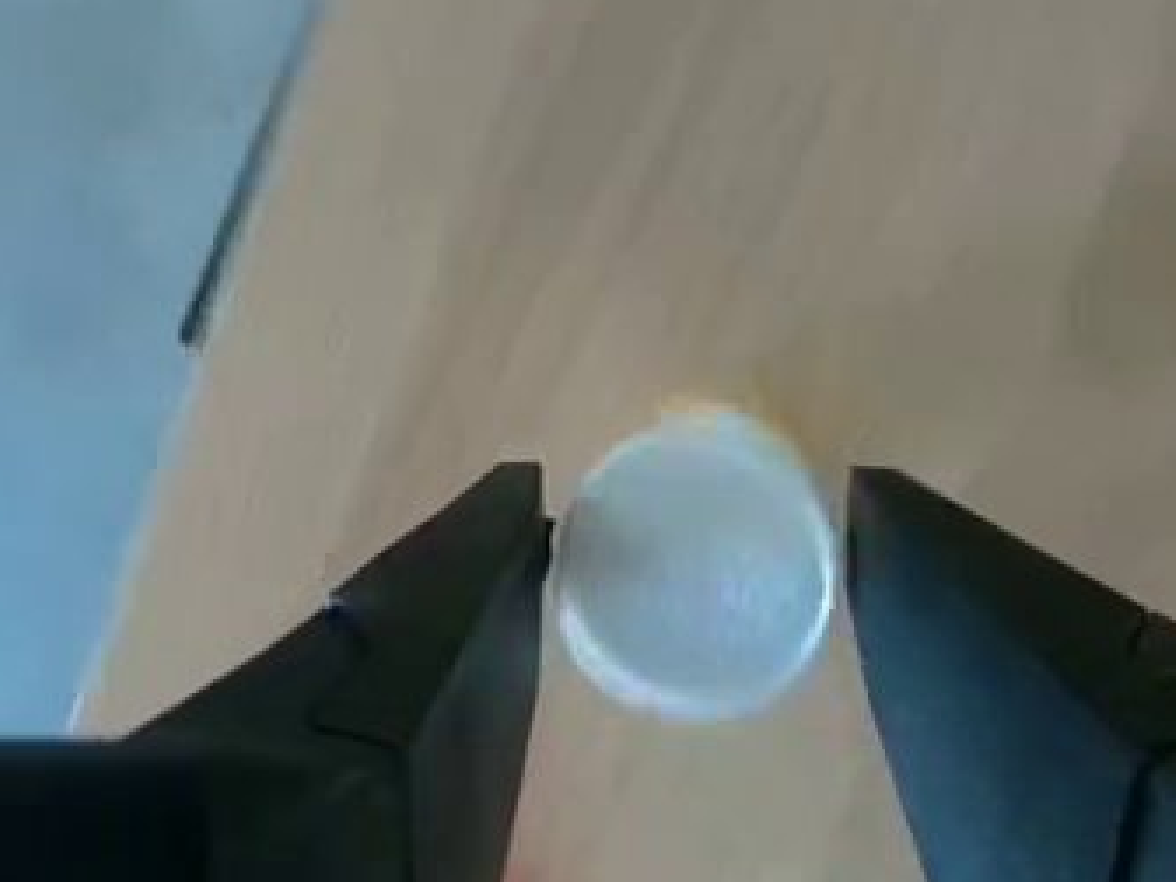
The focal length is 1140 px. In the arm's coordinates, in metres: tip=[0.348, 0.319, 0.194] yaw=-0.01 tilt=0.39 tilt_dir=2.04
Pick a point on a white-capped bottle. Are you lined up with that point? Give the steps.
White-capped bottle: pixel (691, 575)
Going straight down, the gripper lands at: (717, 522)
Gap right in the picture ≈ -0.001 m
Gap up in the picture ≈ -0.002 m
Picture right, in the arm's axes = (cos(yaw), sin(yaw)) = (cos(-0.01), sin(-0.01)) = (1.000, -0.010)
Picture up, in the arm's axes = (-sin(yaw), cos(yaw)) = (0.010, 1.000)
Move = gap right × picture right + gap up × picture up = -0.001 × (1.000, -0.010) + (-0.002) × (0.010, 1.000) = (-0.001, -0.002) m
Goal = tip + move = (0.348, 0.319) + (-0.001, -0.002) = (0.347, 0.317) m
Length of the move = √((-0.001)² + (-0.002)²) = 0.002 m
Lined up (within 0.02 m)? 0.002 < 0.02, so yes
